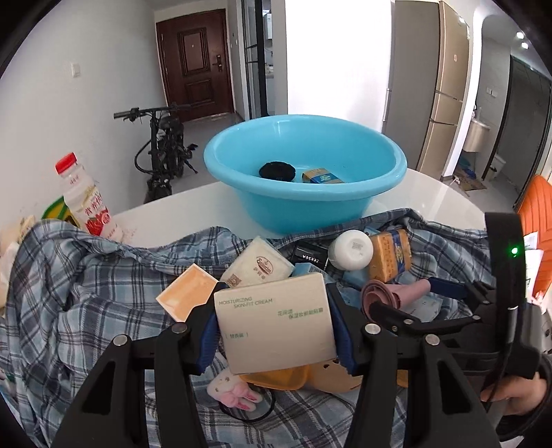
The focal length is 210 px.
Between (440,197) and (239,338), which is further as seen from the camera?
(440,197)

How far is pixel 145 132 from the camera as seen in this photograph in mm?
1725

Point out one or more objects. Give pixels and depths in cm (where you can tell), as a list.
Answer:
- pink bunny charm (234, 393): 14.7 cm
- plaid cloth (86, 292)
- beige skin-cream box (274, 322): 8.7 cm
- white table (431, 192): 40.3 cm
- strawberry drink bottle (86, 200)
- blue basin (305, 168): 43.5 cm

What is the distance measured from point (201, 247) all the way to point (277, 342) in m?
0.217

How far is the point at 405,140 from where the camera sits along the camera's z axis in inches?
56.18

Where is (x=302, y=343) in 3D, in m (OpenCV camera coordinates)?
(0.012, 0.049, 0.084)

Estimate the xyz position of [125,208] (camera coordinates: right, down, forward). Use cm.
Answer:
(-102.5, -16.4, 117.0)

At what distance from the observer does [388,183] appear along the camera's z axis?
0.203 m

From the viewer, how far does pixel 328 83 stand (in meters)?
1.236

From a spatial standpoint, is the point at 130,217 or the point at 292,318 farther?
the point at 130,217

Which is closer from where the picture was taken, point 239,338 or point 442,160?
point 239,338

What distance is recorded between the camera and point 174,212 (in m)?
0.371

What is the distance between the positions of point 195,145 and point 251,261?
104.50 inches

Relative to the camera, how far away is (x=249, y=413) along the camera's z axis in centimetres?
14.9

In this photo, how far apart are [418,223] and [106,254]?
0.454 m

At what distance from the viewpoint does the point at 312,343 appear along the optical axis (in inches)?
3.31

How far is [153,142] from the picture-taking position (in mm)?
1008

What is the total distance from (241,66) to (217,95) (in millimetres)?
1060
